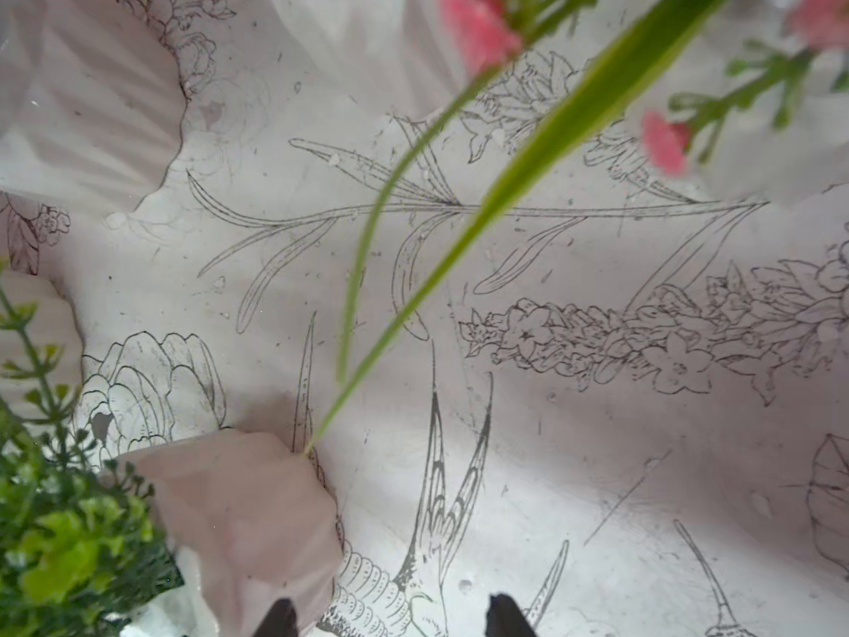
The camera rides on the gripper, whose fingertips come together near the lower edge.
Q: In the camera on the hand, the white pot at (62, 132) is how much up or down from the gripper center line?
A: 69 millimeters up
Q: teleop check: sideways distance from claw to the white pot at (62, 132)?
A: 130 millimeters to the left
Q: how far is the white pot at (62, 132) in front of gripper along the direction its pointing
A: 147 millimeters
